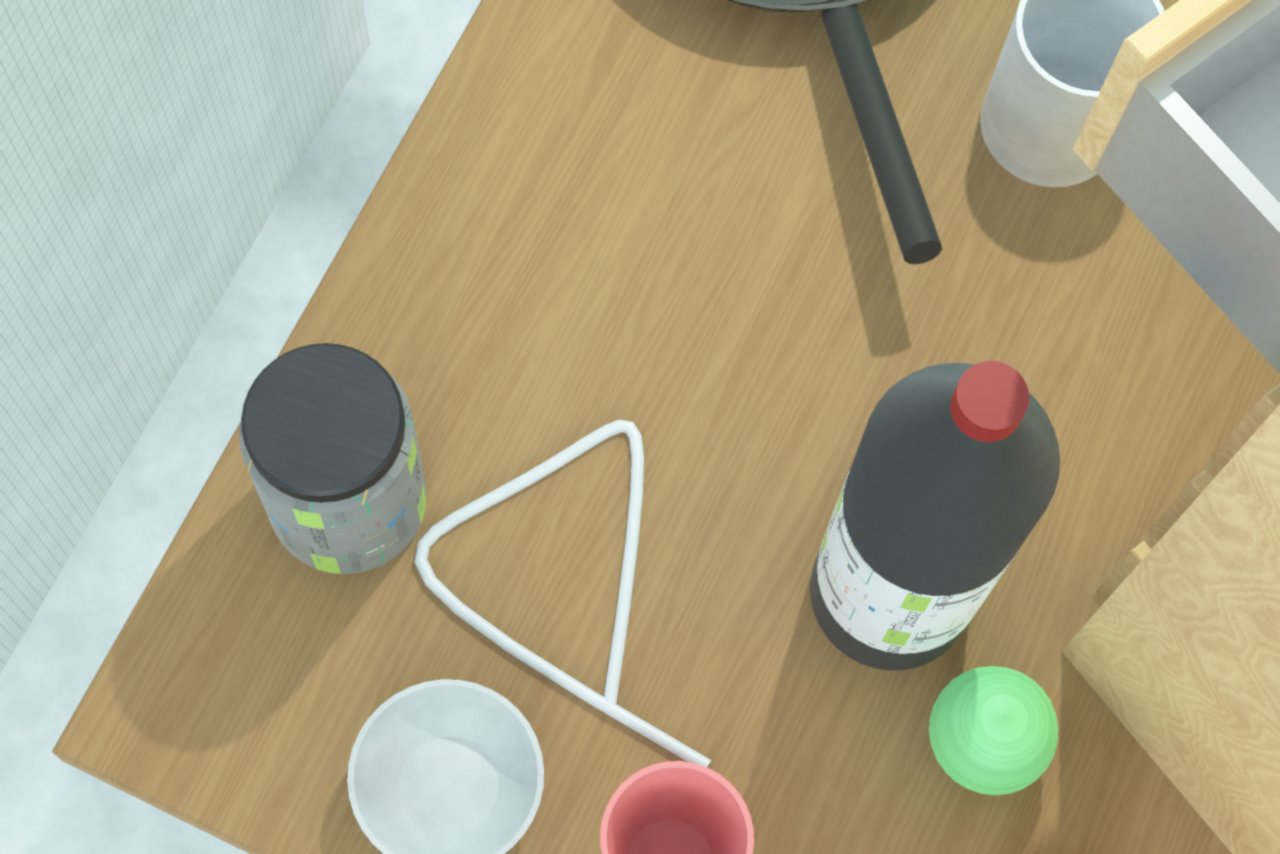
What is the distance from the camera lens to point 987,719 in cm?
113.1

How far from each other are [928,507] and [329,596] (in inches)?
14.91

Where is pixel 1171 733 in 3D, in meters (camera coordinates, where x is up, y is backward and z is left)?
(-0.156, -1.145, -0.270)

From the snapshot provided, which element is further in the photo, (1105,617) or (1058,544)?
(1058,544)

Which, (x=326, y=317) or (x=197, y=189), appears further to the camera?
(x=197, y=189)

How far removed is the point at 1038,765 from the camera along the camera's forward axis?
3.738 feet

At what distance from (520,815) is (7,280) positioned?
680mm

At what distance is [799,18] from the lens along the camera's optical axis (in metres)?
1.332

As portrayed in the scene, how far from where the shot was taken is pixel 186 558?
3.979 ft

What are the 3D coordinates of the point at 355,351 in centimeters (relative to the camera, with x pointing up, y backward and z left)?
(3.7, -110.9, 14.0)

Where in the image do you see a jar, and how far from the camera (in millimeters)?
(334, 457), 1091 millimeters

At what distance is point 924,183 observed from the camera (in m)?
1.299

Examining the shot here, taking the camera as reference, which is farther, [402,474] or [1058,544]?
[1058,544]

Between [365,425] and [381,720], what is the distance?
0.164 meters

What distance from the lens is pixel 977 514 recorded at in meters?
0.969

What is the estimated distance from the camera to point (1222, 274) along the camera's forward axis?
875mm

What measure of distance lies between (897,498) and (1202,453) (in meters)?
0.335

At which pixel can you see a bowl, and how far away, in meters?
(445, 771), 1.175 meters

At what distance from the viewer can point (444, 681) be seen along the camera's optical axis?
3.808 ft
